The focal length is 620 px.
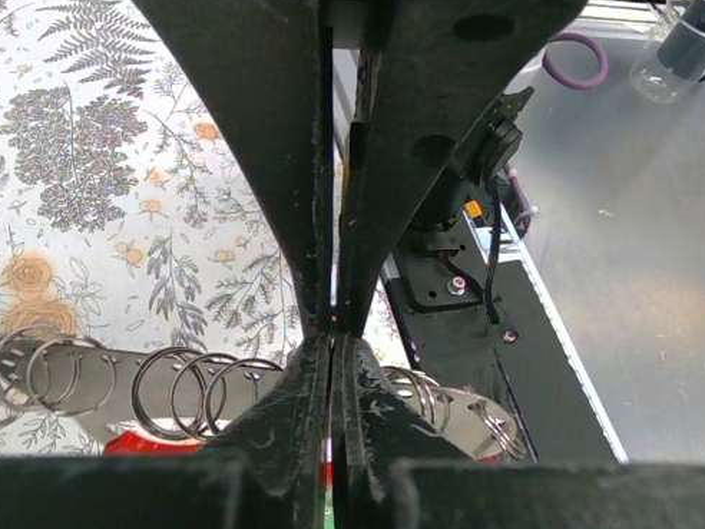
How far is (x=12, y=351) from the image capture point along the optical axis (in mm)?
368

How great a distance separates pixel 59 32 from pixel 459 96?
563 millimetres

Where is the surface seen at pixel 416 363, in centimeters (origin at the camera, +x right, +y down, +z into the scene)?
(4.4, 6.9, 42.8)

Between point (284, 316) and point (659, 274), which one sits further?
point (659, 274)

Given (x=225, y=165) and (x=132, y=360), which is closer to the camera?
(x=132, y=360)

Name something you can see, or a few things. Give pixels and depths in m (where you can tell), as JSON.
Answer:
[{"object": "black base rail", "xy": [456, 284], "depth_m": 0.464}, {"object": "clear cup", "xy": [684, 45]}]

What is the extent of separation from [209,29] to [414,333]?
1.253 feet

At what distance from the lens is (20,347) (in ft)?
1.218

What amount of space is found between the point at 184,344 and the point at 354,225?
306 millimetres

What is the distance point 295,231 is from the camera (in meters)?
0.120

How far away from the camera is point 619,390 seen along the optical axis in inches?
17.83

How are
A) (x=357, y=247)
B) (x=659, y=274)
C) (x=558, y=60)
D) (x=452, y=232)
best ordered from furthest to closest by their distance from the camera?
(x=558, y=60), (x=659, y=274), (x=452, y=232), (x=357, y=247)

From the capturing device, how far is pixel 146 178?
471 mm

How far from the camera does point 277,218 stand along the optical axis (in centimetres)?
11.8

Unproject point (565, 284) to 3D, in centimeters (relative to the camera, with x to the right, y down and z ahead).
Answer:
(17.4, 1.6, 50.3)

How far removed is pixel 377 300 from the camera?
45.6 centimetres

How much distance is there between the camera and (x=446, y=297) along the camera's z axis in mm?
459

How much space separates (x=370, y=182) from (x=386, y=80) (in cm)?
2.8
